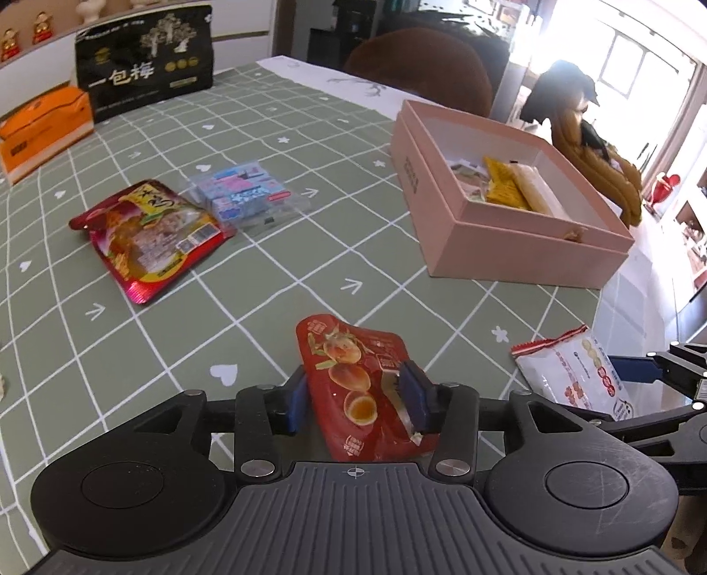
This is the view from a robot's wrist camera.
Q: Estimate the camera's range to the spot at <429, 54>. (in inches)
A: 33.2
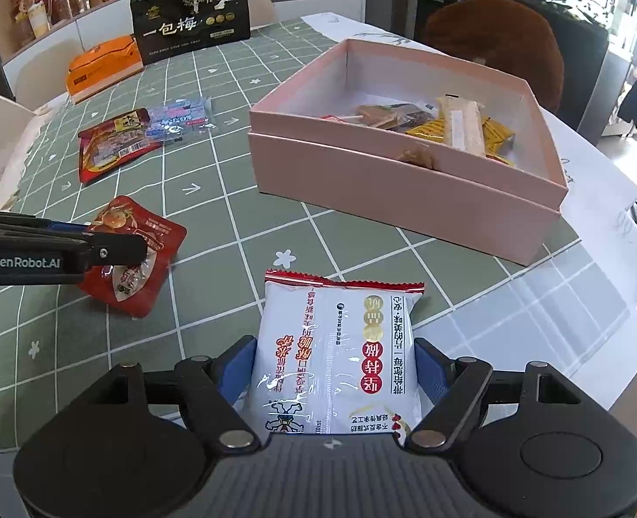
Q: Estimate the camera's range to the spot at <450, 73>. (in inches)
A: 10.9
